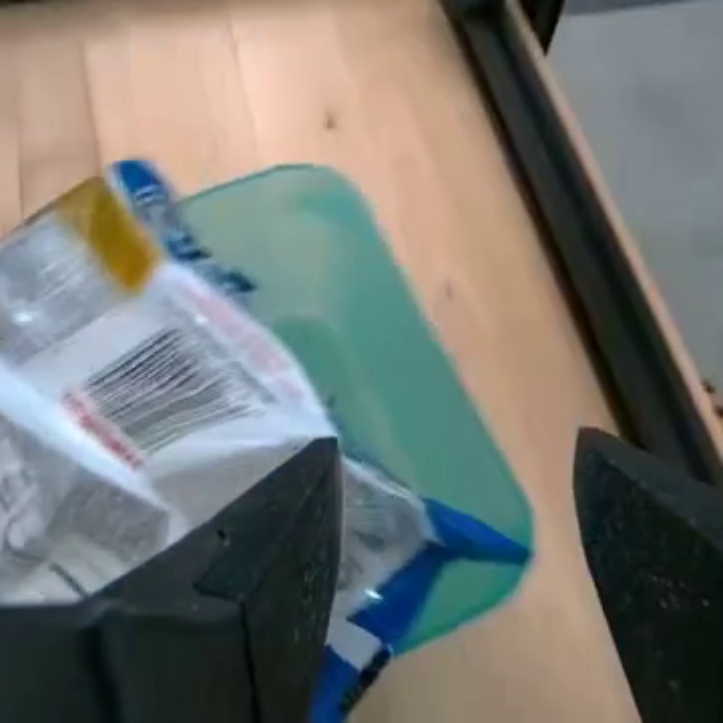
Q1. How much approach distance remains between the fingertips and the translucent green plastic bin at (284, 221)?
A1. 6.2 inches.

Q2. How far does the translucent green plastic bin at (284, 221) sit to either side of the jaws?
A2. 2.1 inches to the left.

